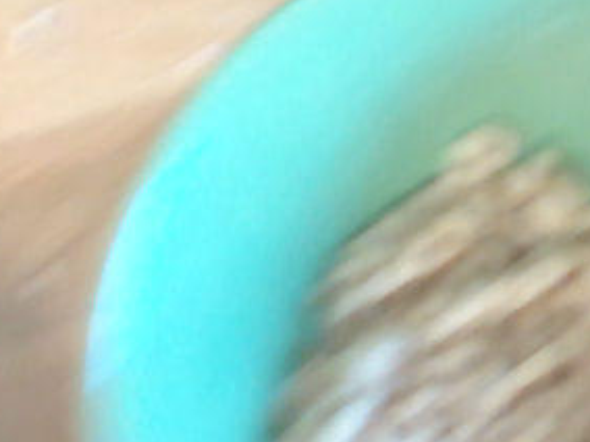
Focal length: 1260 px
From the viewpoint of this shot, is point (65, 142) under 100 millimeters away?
No
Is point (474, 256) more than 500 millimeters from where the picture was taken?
No
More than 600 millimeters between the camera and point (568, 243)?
No
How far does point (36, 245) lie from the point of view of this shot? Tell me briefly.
Estimated at 310 millimeters.
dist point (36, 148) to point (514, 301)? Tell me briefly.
That's roughly 123 millimeters.
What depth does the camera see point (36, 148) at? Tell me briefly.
314 millimeters, roughly.
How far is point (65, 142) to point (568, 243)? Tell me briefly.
About 125 millimeters, straight-line.
